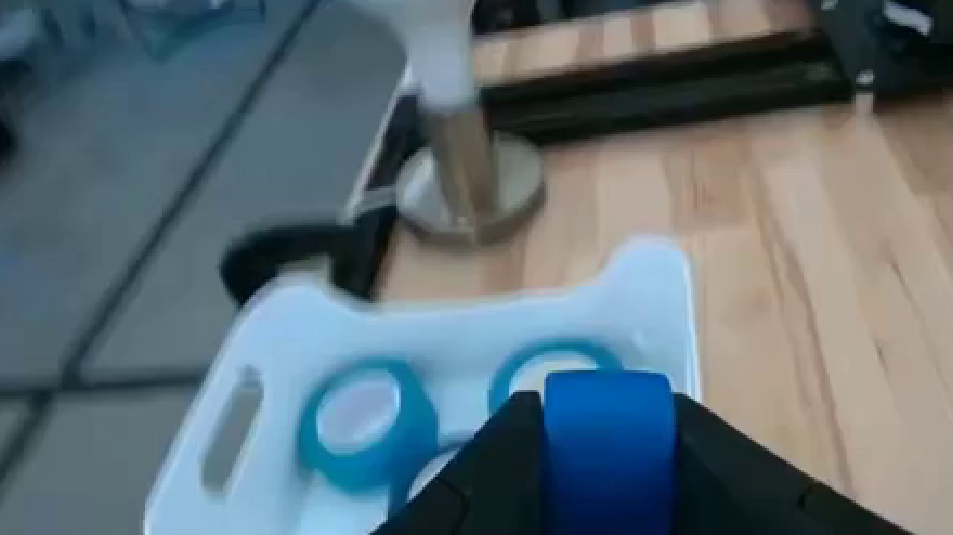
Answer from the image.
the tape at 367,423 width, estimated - 6.5 cm.
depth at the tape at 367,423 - 32.1 cm.
